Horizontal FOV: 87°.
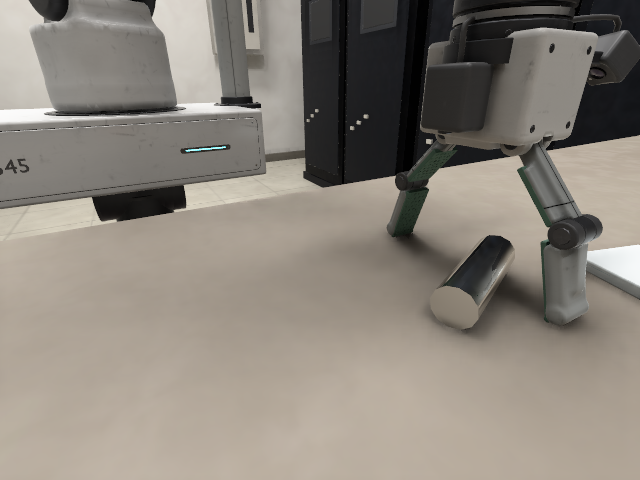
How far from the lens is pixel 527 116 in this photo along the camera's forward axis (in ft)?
0.580

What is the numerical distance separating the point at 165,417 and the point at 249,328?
6.4cm

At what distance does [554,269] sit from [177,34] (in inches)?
171.70

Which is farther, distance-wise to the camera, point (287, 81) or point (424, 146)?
point (287, 81)

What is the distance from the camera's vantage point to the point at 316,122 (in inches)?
125.43

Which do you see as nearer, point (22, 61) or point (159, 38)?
point (159, 38)

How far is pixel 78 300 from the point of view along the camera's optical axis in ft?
0.753

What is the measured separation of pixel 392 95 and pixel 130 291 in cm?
230.7

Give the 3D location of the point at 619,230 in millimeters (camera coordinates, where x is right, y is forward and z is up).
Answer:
(290, 326, 9)

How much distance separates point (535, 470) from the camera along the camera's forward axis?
12.6cm

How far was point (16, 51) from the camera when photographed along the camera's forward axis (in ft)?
10.004

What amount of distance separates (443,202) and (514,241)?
11.6 cm

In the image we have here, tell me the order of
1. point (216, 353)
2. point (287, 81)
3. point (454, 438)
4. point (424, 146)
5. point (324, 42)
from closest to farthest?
point (454, 438) < point (216, 353) < point (424, 146) < point (324, 42) < point (287, 81)

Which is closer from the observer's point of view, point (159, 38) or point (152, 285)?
point (152, 285)

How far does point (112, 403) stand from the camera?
15.4 centimetres

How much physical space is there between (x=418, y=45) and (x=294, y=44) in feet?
8.739

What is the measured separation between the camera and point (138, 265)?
27.4 cm

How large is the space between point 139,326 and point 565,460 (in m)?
0.219

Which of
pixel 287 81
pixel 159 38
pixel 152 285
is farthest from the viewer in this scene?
pixel 287 81

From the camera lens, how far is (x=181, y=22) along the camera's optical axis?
11.675 feet

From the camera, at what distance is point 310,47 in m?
2.997

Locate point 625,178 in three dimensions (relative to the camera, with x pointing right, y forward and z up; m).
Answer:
(0.453, 0.500, 0.091)

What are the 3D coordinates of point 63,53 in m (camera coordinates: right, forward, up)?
(-0.321, 0.422, 0.233)
